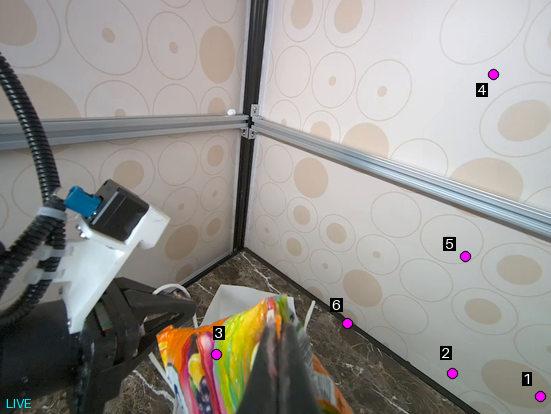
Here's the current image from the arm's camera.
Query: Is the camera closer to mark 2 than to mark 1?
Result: No.
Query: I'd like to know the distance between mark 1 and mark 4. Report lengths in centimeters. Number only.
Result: 59.1
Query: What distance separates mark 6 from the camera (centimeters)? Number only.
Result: 65.4
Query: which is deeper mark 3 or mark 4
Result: mark 4
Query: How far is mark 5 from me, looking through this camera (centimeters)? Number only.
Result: 46.4
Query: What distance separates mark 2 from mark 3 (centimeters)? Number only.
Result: 70.5
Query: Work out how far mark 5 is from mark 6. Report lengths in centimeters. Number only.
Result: 33.9
